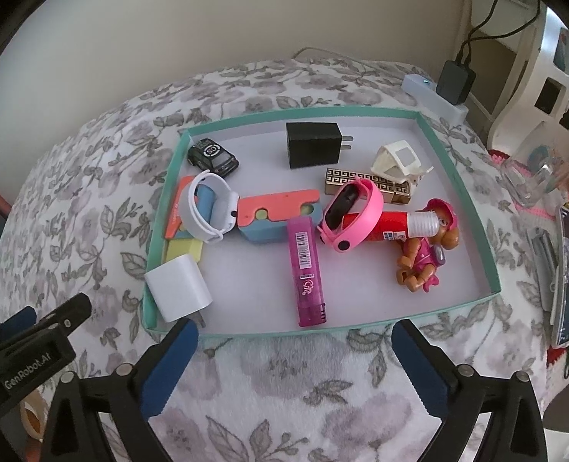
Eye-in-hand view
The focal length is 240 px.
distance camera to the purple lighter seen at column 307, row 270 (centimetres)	16.8
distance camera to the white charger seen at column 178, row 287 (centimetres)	15.9
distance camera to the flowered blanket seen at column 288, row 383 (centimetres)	15.0
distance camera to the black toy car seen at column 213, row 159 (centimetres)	22.5
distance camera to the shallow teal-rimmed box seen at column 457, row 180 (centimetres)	19.1
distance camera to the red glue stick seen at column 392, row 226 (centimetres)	16.2
